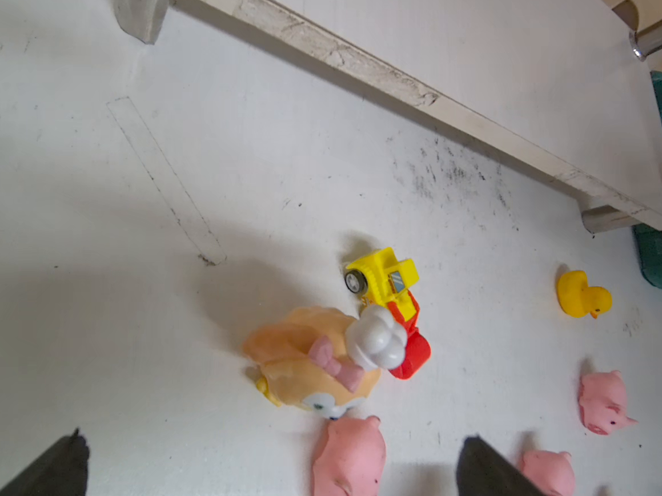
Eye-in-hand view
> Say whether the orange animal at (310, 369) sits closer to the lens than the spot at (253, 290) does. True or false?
True.
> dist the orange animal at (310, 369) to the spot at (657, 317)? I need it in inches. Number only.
20.2
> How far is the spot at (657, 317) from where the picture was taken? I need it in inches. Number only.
19.7
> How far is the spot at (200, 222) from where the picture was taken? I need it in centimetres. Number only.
18.4
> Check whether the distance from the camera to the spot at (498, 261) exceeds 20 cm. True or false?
True.
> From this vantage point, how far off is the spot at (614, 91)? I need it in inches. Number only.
14.7
